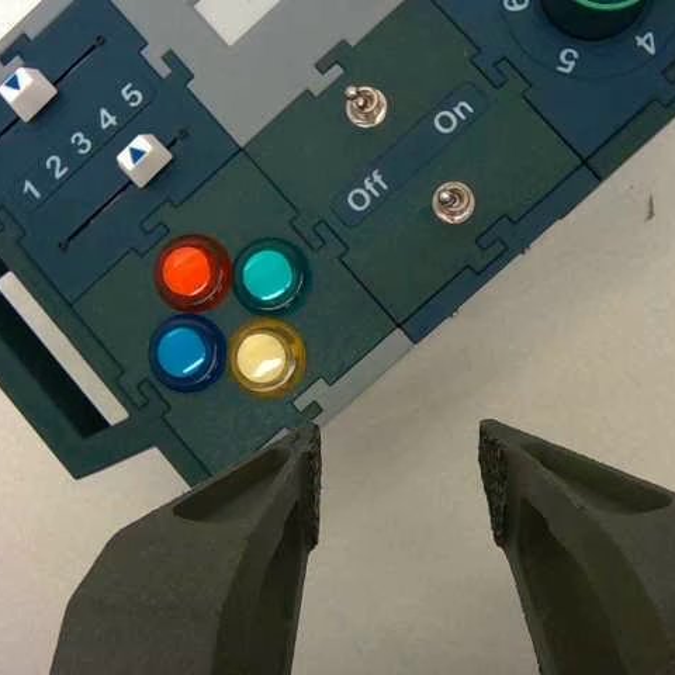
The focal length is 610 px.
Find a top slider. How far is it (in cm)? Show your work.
Position in the image: (26, 93)
Endpoints: (10, 106), (41, 74)
Apparent size = √((41 − 10)² + (106 − 74)²) = 45 px
Physical size ≈ 1.8 cm
Depth = focal length × physical size ÷ apparent size = 610 × 1.8 ÷ 45 = 24.4 cm
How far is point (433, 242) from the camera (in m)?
0.248
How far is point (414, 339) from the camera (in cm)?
24.9
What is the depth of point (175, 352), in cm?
24.5
